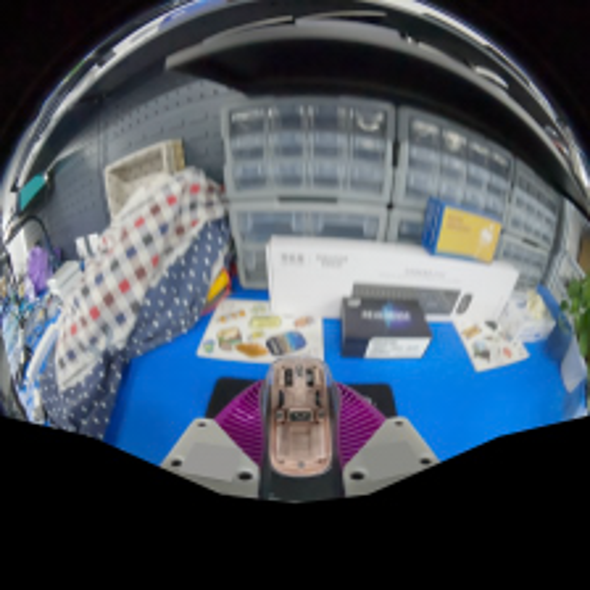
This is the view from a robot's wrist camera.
The camera depth at the point at (327,125) is 28.8 cm.
The camera depth at the point at (180,451) is 6.8 cm.
The camera depth at the point at (459,241) is 30.4 cm.
The camera depth at the point at (330,122) is 28.5 cm.
The camera depth at the point at (343,306) is 37.3 cm.
